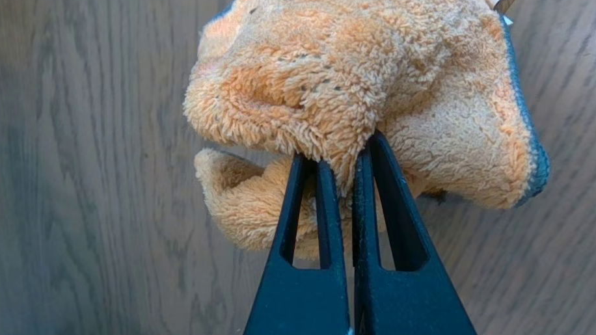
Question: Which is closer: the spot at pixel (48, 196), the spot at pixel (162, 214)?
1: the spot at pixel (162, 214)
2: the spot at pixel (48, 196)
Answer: 1

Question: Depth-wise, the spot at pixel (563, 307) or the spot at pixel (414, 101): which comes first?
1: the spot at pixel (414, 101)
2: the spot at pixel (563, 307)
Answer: 1

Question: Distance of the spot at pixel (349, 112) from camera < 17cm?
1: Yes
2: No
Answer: 1

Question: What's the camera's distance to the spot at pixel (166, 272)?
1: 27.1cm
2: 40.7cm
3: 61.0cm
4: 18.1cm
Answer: 2

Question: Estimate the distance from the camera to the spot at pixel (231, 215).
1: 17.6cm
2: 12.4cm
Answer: 2

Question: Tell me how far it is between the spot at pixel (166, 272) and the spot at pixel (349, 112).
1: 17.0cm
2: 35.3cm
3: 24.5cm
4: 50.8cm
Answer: 2

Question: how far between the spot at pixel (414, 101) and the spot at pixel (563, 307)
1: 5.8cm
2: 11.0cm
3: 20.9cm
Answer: 3

